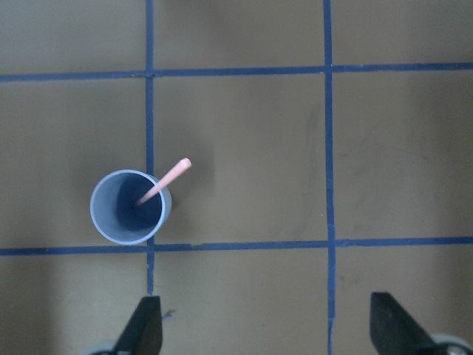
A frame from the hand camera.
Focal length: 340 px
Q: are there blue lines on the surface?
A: yes, blue lines cross the surface in a grid.
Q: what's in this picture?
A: a light bluish cup with a pink stick-like object in it sits on a grey-brown surface marked with blue grid lines, with dark gripper fingers at the bottom edge.
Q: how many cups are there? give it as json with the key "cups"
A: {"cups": 1}
Q: To get my fingers lined up with the cup at (131, 209), which way and how far do I move sideways? Tell me briefly.
A: Maybe 15.6cm left.
